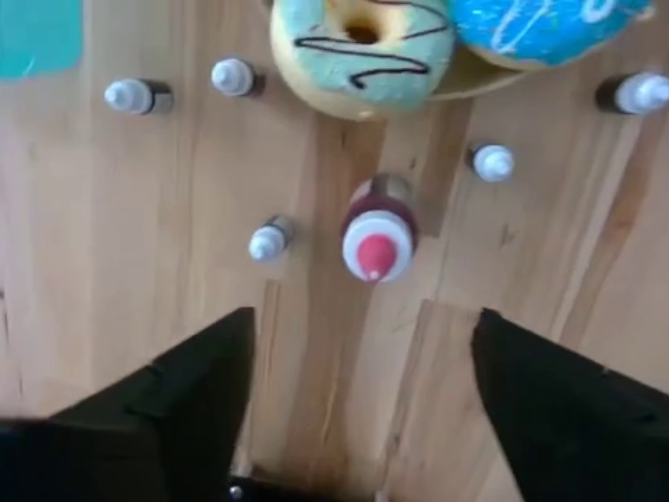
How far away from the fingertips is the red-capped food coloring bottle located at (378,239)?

Looks like 6.7 cm.

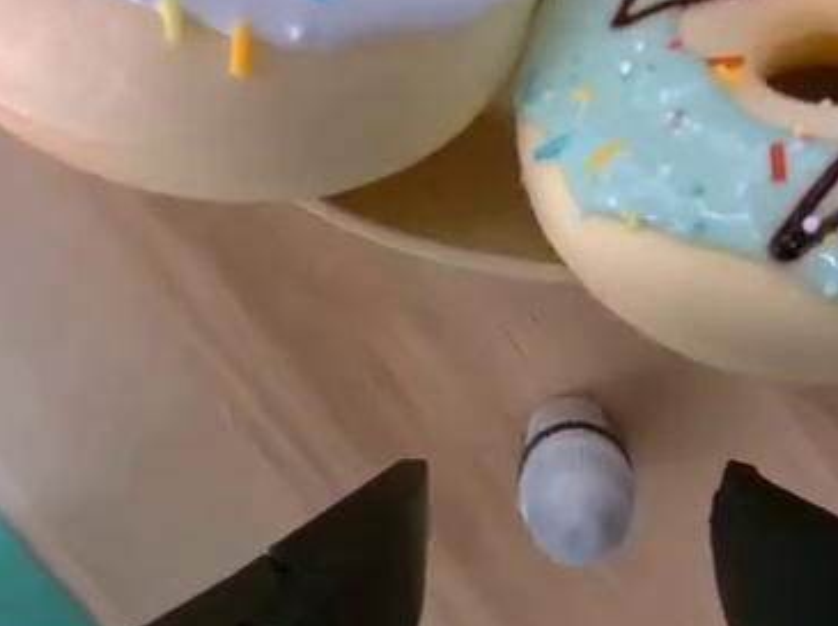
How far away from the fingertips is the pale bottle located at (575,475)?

Looks like 0.6 cm.

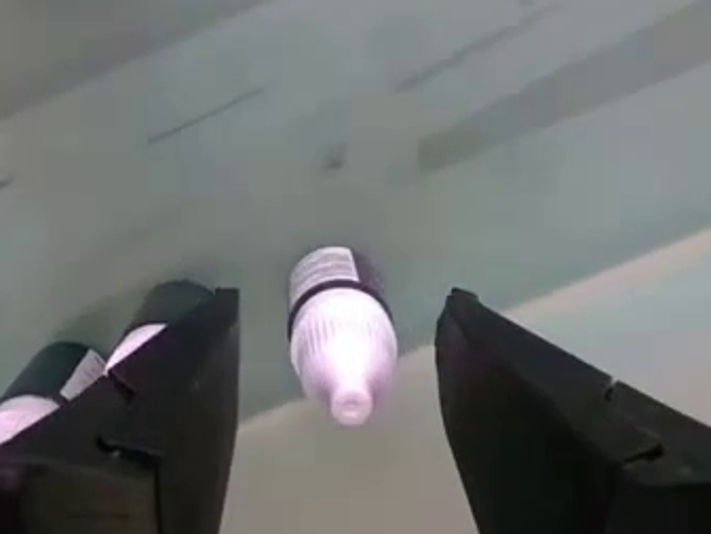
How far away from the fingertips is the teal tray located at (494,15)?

Looks like 6.7 cm.

